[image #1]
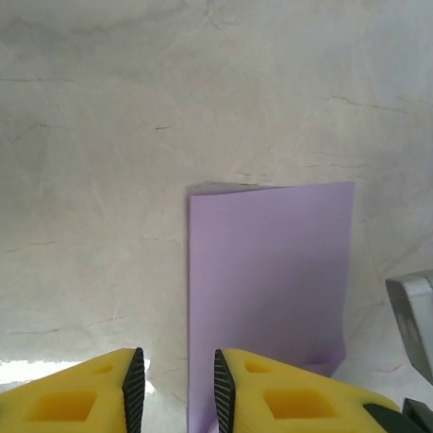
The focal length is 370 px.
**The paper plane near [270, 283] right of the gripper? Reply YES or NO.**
YES

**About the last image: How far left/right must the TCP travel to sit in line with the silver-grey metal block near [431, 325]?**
The left/right displacement of the silver-grey metal block near [431, 325] relative to the tool tip is 9.7 centimetres right.

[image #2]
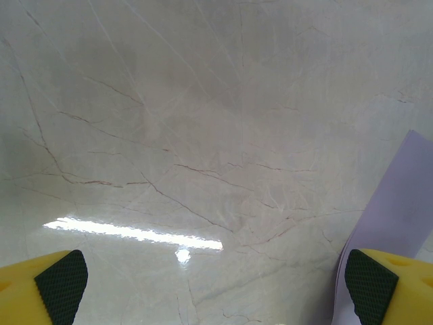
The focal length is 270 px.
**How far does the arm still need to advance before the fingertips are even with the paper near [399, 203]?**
Along the tool axis, the paper near [399, 203] sits beyond the tool tip by 10.8 centimetres.

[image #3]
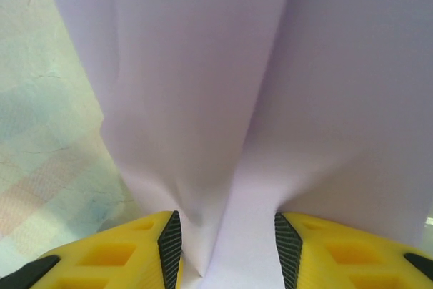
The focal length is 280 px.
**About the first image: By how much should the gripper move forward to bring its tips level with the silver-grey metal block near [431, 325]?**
The approach depth from the fingertips to the silver-grey metal block near [431, 325] is about 4.1 centimetres.

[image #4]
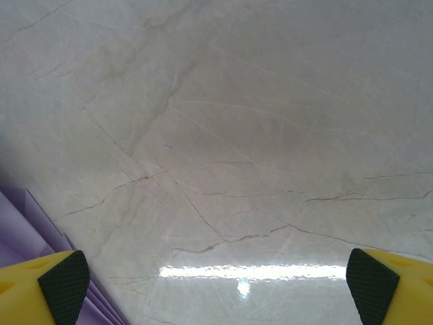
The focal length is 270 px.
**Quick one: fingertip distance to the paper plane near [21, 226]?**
Distance from the fingertips to the paper plane near [21, 226]: 16.6 centimetres.

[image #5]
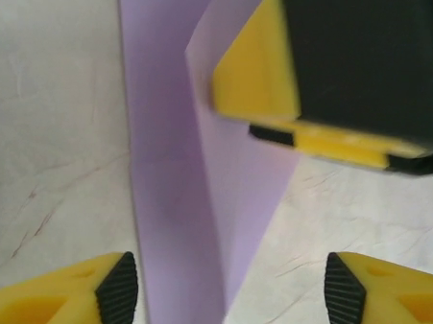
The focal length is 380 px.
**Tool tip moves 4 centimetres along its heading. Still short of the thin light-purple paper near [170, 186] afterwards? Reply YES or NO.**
YES

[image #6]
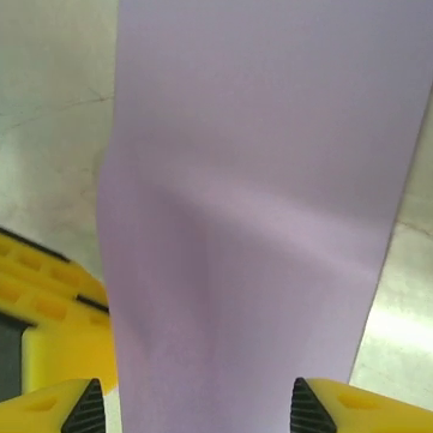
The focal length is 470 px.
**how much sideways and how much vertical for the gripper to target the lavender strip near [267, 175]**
The in-plane displacement between the gripper axis and the lavender strip near [267, 175] amounts to 2.0 centimetres right and 2.6 centimetres up.

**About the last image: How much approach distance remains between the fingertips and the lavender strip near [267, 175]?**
The gripper's remaining advance to be level with the lavender strip near [267, 175] is 5.8 centimetres.

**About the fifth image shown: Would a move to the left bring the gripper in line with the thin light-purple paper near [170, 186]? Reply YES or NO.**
YES

